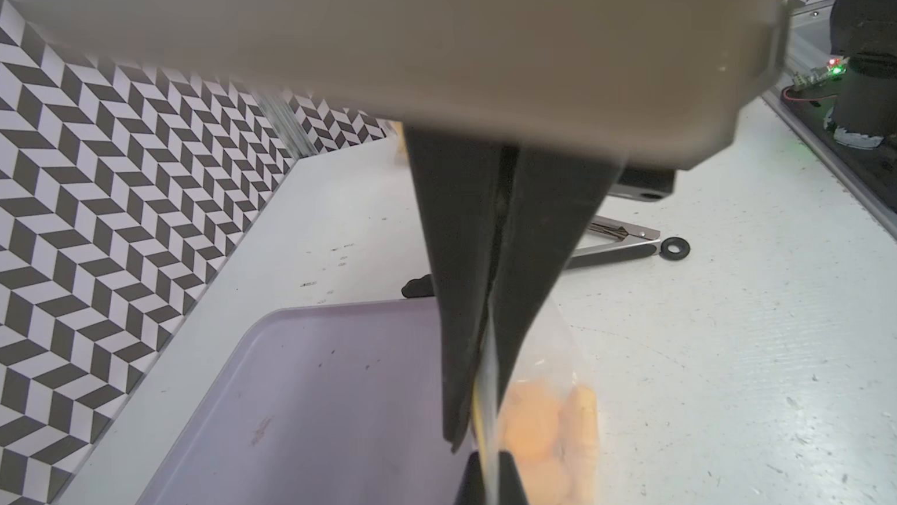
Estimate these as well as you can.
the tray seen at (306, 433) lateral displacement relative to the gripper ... left by 0.130 metres
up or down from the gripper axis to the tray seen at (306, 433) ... down
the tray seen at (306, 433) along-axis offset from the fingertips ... 0.144 metres
